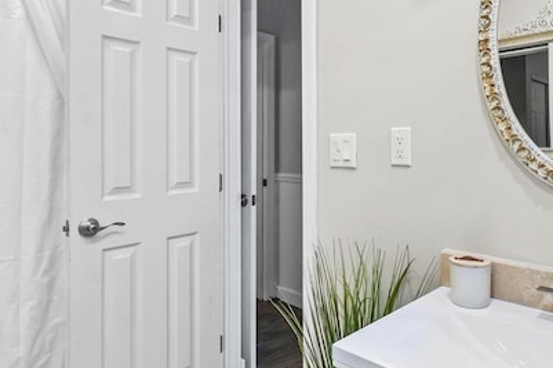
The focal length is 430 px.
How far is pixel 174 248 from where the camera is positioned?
1946 millimetres

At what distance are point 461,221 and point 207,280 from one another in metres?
1.25

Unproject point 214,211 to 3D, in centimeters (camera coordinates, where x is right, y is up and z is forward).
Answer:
(-28, -13, 207)

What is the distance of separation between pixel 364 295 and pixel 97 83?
1.25 metres

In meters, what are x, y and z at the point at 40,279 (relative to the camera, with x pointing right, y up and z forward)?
(-1.02, -0.42, 2.10)

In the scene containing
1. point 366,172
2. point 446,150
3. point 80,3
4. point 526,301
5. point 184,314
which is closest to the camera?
point 526,301

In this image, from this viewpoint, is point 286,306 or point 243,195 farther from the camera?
point 286,306

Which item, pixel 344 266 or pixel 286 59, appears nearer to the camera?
pixel 344 266

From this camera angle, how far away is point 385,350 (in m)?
0.84

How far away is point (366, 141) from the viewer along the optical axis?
1.41m

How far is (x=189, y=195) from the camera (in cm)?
198

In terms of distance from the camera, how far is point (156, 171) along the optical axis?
1.88 meters

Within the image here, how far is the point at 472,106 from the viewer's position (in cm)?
111

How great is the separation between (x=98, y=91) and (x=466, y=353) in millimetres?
1529

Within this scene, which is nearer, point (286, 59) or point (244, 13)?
point (244, 13)

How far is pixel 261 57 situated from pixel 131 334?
7.31 feet

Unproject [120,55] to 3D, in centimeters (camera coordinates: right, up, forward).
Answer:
(-59, 50, 178)

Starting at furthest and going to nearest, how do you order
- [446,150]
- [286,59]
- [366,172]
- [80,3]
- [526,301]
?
[286,59] → [80,3] → [366,172] → [446,150] → [526,301]

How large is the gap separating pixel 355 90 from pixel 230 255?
1100 millimetres

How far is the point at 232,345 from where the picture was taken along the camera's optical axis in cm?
222

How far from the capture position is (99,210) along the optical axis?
1.75 metres

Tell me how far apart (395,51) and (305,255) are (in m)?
0.82

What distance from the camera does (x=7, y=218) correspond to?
202 cm
